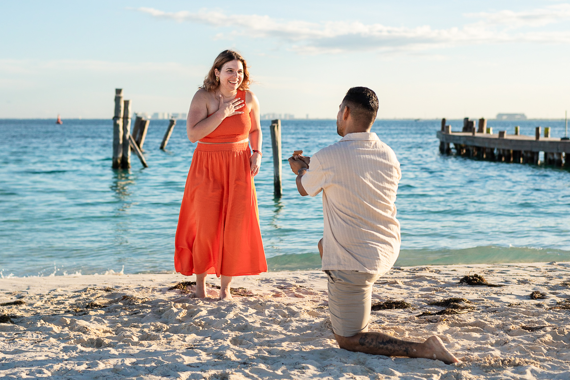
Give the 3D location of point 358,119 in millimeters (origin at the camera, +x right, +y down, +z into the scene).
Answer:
(429, -411, 2814)

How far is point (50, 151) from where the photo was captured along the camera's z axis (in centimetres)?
3034

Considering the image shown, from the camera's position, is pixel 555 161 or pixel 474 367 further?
pixel 555 161

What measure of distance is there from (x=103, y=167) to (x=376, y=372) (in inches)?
779

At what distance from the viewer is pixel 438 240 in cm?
809

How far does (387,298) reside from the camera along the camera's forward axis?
4383mm

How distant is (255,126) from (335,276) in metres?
1.87

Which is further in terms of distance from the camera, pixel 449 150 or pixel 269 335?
pixel 449 150

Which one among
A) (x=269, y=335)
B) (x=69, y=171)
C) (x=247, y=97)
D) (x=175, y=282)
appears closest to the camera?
(x=269, y=335)

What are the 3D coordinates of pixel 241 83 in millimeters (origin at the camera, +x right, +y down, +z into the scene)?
(-374, -920, 4145)

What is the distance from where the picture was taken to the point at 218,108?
13.3 feet

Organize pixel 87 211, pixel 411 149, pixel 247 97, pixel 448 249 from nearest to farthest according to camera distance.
pixel 247 97 → pixel 448 249 → pixel 87 211 → pixel 411 149

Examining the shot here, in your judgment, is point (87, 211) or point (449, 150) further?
point (449, 150)

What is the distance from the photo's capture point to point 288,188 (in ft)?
48.9

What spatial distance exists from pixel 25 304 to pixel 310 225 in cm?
594

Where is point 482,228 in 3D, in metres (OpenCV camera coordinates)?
(3.65, 0.72, 8.87)

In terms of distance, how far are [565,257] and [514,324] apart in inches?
157

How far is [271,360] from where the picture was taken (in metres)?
2.92

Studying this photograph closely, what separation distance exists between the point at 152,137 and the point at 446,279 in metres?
57.8

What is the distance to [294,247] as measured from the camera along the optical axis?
305 inches

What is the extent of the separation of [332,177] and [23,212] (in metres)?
9.73

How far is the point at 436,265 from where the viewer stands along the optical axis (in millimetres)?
6195

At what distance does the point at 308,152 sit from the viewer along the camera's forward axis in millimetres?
34125
